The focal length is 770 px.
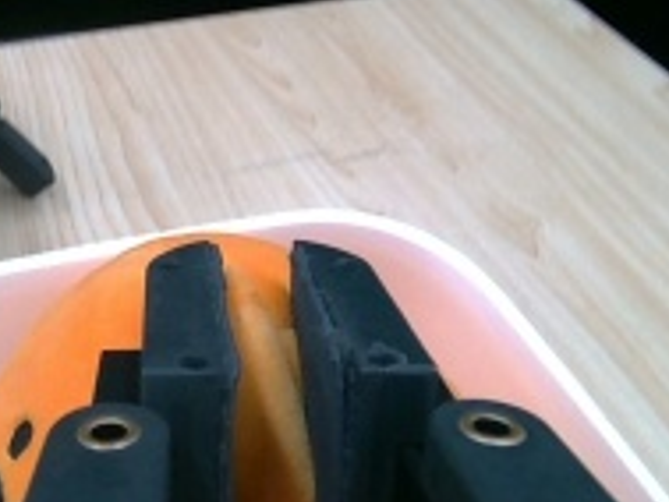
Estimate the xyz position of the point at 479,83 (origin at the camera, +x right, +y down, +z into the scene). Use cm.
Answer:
(8.7, -10.4, 50.2)

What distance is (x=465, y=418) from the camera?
7.5cm

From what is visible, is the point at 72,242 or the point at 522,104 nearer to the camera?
the point at 72,242

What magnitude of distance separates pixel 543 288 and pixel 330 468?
1.053 feet

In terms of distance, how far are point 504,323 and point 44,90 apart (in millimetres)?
349

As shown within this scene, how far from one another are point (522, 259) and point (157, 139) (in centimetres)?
19.8

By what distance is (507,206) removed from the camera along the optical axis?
42.5 cm

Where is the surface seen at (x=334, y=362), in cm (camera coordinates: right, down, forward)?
(0.0, 1.1, 8.1)

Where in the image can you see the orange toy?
(40, 358)

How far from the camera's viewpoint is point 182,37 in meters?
0.488

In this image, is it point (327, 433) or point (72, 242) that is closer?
point (327, 433)

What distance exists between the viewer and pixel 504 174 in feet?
1.453

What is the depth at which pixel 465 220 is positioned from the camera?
16.15 inches

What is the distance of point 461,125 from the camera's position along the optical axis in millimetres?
468

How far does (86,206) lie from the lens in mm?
373

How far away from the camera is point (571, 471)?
6.8cm

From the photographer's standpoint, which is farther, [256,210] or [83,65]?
[83,65]
